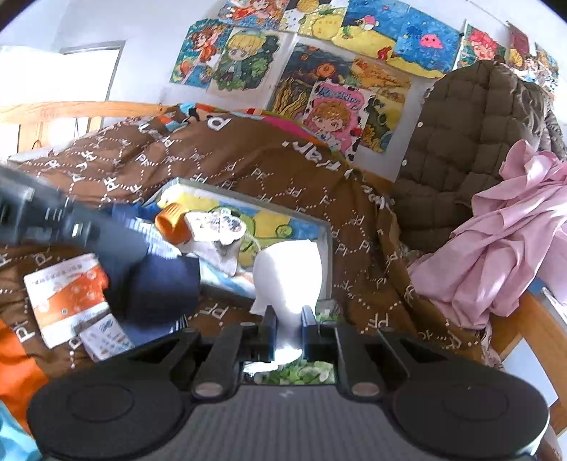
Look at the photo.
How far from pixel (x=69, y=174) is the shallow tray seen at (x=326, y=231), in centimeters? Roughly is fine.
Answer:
54 centimetres.
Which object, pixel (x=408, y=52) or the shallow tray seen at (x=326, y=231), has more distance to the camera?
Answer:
Pixel (x=408, y=52).
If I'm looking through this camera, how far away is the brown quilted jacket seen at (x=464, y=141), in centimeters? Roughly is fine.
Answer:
55 centimetres.
